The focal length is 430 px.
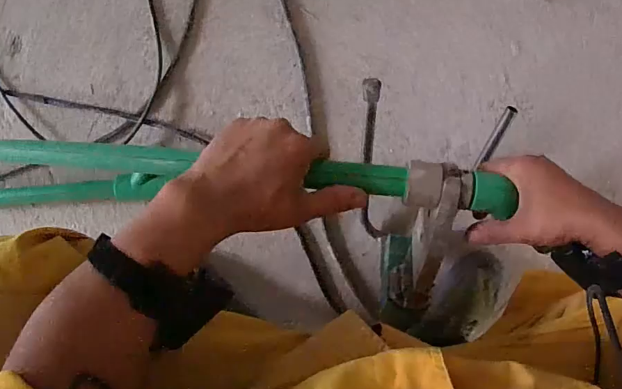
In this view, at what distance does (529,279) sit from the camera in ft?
1.64

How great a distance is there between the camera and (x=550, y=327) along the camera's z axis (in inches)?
15.31

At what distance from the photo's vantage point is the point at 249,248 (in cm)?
61.0

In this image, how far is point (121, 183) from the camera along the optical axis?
21.72 inches

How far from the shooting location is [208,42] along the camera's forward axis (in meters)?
0.53

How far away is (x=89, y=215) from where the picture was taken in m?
0.59

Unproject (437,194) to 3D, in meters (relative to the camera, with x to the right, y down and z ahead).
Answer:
(0.102, 0.000, 0.336)

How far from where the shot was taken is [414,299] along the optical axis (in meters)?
0.44

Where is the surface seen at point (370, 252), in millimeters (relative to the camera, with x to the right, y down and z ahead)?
(83, 83, 602)

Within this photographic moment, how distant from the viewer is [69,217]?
1.940 feet

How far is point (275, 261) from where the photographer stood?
607mm

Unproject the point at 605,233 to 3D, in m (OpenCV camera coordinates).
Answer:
(0.232, 0.032, 0.282)
